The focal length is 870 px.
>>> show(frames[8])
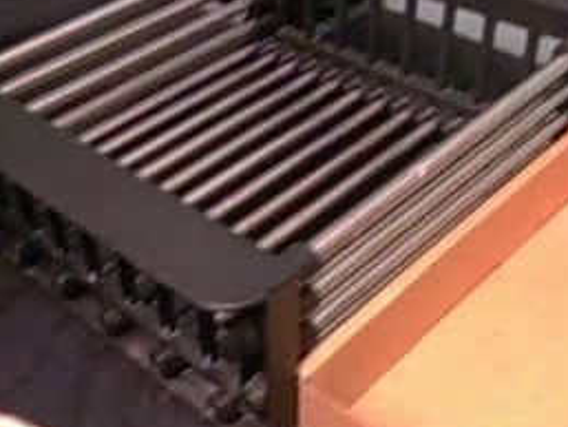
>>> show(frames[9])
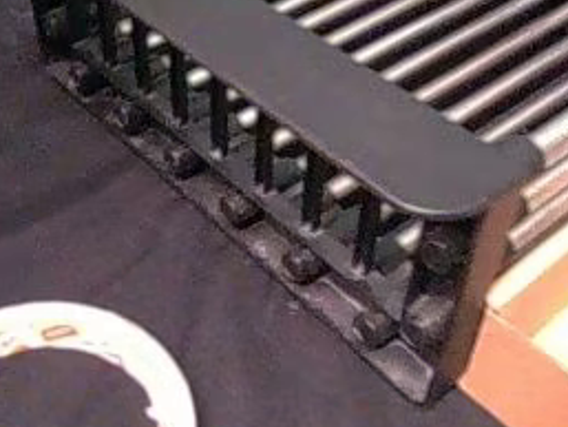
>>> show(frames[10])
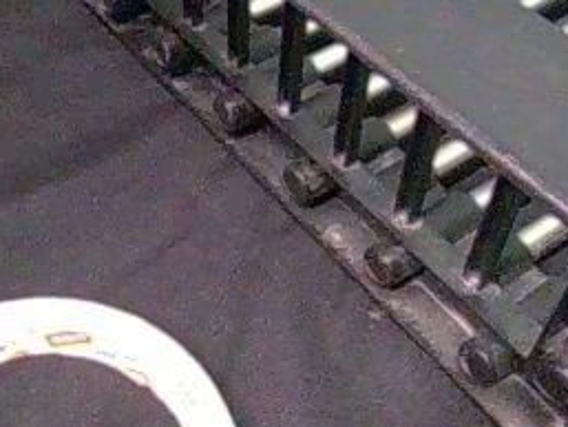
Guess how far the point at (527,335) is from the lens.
Around 186 mm.

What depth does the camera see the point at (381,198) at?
Its depth is about 212 mm.

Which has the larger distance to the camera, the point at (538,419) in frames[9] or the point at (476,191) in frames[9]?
the point at (538,419) in frames[9]

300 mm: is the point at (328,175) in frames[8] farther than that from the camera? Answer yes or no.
Yes

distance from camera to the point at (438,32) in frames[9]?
I'd estimate 378 mm.

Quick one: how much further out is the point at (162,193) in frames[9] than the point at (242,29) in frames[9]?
Just about 80 mm.

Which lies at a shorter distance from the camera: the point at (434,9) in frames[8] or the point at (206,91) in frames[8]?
I'd say the point at (206,91) in frames[8].

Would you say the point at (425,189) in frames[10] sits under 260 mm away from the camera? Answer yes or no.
Yes

